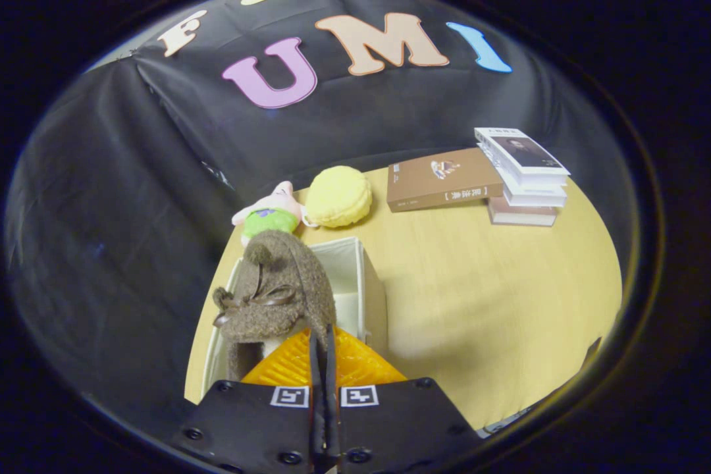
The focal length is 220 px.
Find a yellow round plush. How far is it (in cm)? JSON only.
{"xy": [338, 199], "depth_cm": 44.7}
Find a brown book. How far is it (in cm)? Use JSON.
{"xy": [453, 176], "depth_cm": 40.0}
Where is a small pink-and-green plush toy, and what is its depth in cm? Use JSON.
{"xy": [277, 212], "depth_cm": 51.2}
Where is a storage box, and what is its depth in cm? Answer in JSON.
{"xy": [342, 255], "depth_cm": 27.6}
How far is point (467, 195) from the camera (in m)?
0.37
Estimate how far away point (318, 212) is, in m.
0.47
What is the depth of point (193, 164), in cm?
69.2
